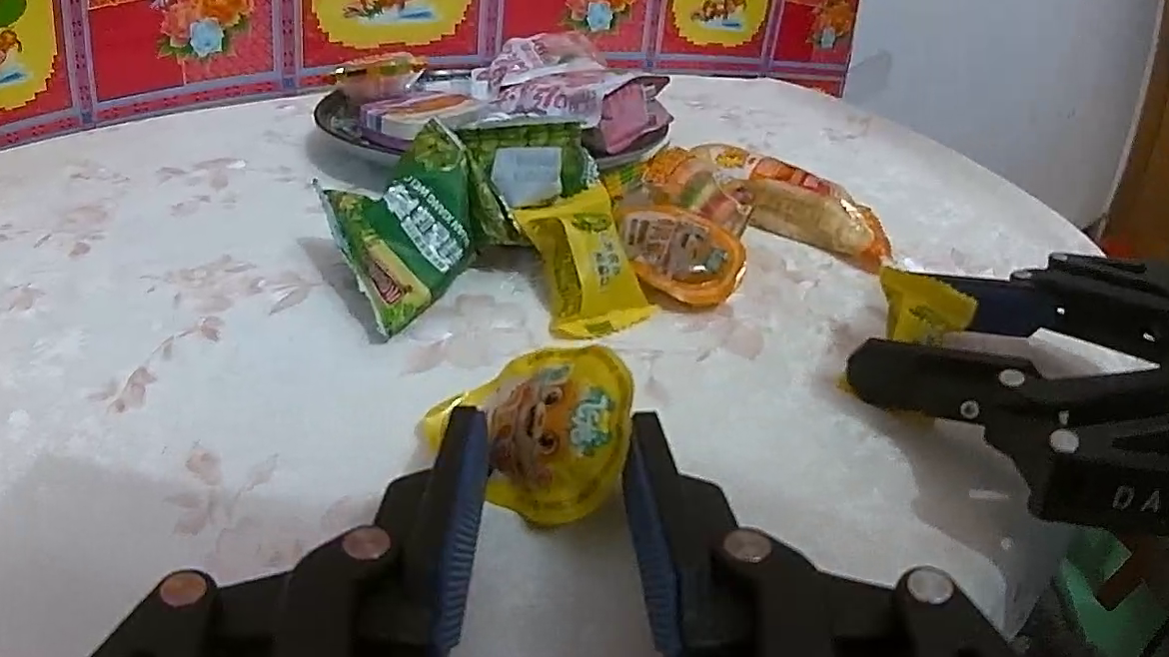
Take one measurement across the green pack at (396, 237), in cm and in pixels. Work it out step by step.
Real size ≈ 4.1 cm
Edge pixels: (350, 265), (470, 193)
Size in pixels = √((470 − 350)² + (265 − 193)²) = 140 px
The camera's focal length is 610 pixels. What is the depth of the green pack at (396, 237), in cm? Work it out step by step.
Depth = focal length × real size / size in pixels = 610 × 4.1 / 140 = 17.9 cm
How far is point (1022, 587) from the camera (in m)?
0.098
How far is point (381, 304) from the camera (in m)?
0.161
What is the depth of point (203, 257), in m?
0.192
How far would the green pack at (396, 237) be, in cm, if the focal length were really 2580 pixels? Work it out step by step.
Depth = focal length × real size / size in pixels = 2580 × 4.1 / 140 = 75.6 cm
